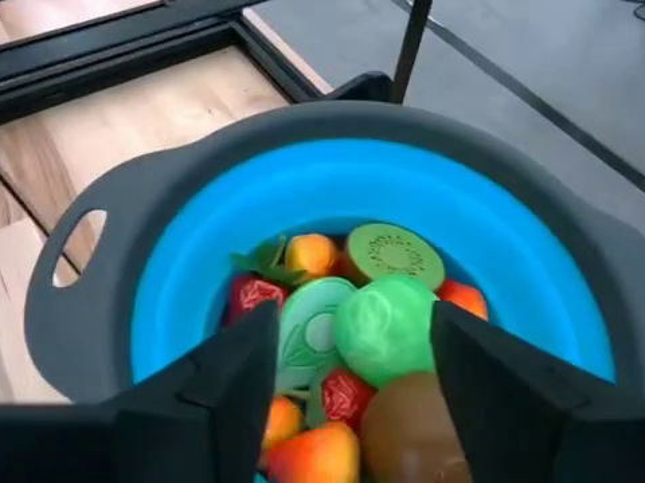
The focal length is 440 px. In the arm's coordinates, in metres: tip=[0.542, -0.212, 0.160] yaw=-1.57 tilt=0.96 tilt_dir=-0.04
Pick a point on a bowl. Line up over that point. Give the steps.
Bowl: pixel (516, 255)
Spot straight below the gripper: (331, 405)
Error right in the picture ≈ 0.086 m
Error up in the picture ≈ 0.064 m
Picture right, in the arm's axes = (cos(yaw), sin(yaw)) = (cos(-1.57), sin(-1.57)) = (0.001, -1.000)
Picture up, in the arm's axes = (-sin(yaw), cos(yaw)) = (1.000, 0.001)
Move = error right * picture right + error up * picture up = 0.086 * (0.001, -1.000) + 0.064 * (1.000, 0.001) = (0.064, -0.086) m
Goal = tip + move = (0.542, -0.212) + (0.064, -0.086) = (0.606, -0.298) m
Distance to move = sqrt(0.064^2 + (-0.086)^2) = 0.107 m
Lined up before moving (within 0.02 m)? 0.107 >= 0.02, so no
